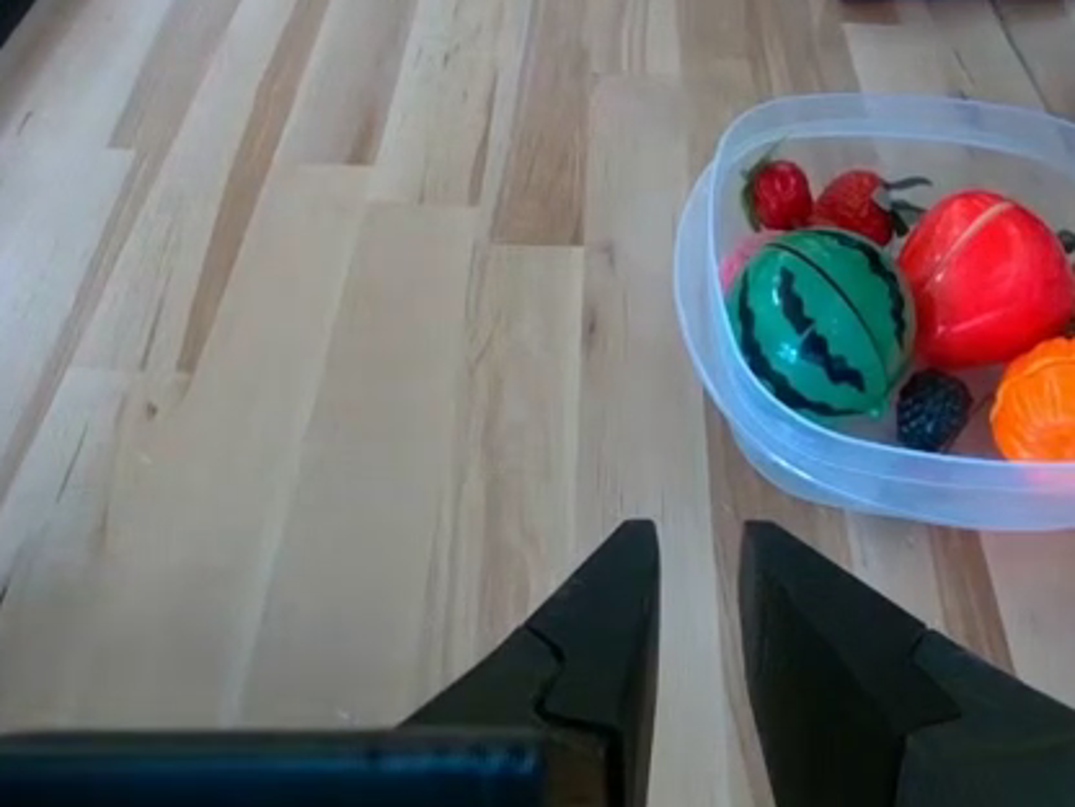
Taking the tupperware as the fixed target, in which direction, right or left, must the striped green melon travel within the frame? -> Right
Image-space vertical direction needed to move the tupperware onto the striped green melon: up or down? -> Down
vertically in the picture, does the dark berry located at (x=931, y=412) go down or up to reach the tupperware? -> Up
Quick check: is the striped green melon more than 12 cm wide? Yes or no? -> No
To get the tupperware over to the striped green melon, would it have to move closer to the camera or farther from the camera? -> Closer
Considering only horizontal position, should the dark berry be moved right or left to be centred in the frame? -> Left
